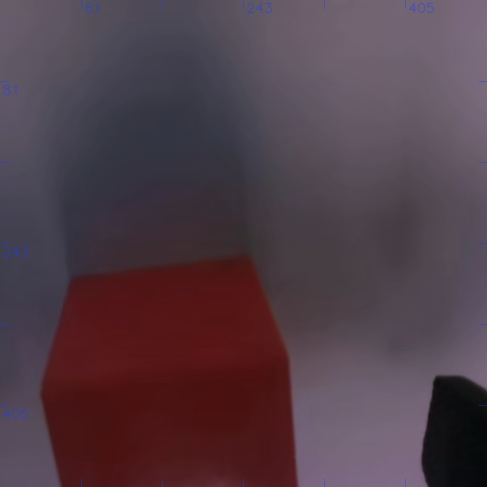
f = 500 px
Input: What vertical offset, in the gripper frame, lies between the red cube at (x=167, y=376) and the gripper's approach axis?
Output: It's 1.3 cm up.
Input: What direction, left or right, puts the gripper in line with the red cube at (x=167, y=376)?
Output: The answer is left.
